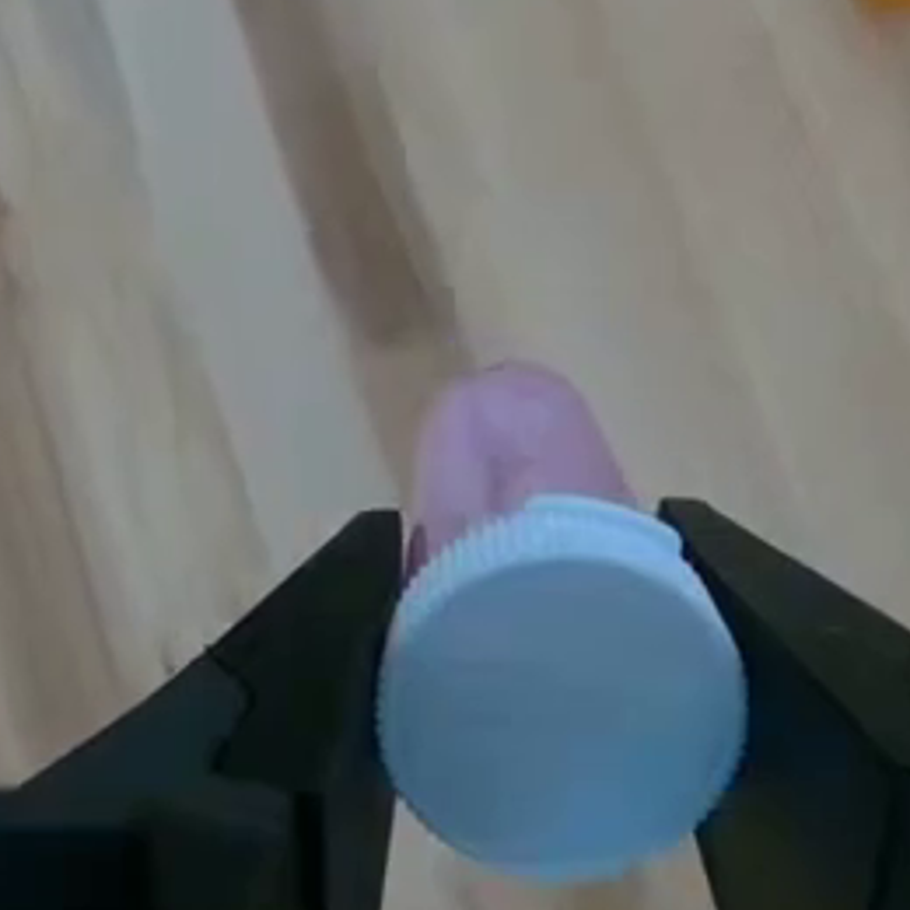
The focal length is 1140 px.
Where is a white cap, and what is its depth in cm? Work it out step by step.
Position in the image: (558, 694)
Opposite edges: (393, 777), (718, 614)
Size in the image = sqrt((718 - 393)^2 + (777 - 614)^2) = 364 px
True size: about 2.6 cm
Depth = focal length * true size / size in the image = 1140 * 2.6 / 364 = 8.1 cm
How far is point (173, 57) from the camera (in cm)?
38.1
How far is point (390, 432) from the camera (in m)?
0.354
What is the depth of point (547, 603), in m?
0.078
